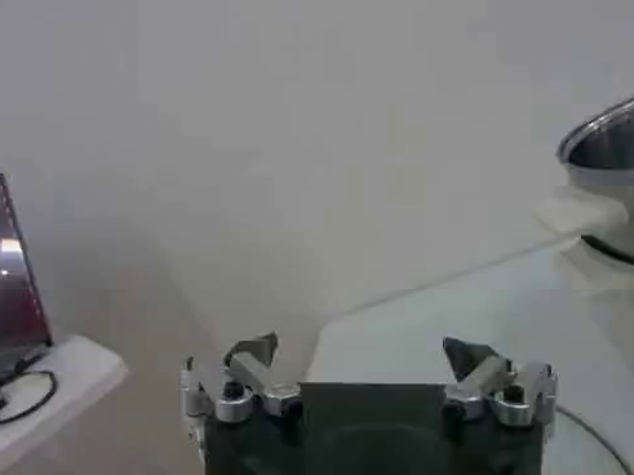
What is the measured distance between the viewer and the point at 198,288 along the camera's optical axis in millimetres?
847

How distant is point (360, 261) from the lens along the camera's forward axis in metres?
0.76

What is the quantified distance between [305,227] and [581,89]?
475 mm

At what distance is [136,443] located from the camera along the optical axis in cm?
103.7

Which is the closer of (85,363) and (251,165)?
(85,363)

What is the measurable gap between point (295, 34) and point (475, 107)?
11.61 inches

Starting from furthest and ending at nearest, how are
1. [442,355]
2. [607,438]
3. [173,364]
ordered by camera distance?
1. [173,364]
2. [442,355]
3. [607,438]

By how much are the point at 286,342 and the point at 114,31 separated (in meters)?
0.62

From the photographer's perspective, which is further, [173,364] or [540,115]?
[173,364]

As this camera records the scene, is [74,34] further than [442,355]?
Yes

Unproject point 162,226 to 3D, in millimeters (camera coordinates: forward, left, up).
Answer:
(816, 289, 20)

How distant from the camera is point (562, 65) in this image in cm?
57.9

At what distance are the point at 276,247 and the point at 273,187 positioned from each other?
0.11 metres

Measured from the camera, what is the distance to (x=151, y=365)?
0.94 meters

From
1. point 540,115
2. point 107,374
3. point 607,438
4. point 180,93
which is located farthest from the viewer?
point 180,93

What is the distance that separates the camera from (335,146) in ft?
2.28

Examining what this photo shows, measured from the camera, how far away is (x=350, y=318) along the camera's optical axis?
0.78 m

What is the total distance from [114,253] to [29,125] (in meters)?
0.27

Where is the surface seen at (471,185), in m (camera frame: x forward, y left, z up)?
(0.668, -0.249, 0.083)

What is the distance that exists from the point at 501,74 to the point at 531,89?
0.160ft

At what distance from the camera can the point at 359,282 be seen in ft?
2.54

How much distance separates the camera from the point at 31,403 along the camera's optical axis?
1.554 ft

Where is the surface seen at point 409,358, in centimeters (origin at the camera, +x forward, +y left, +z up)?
(58.8, -13.1, -16.9)
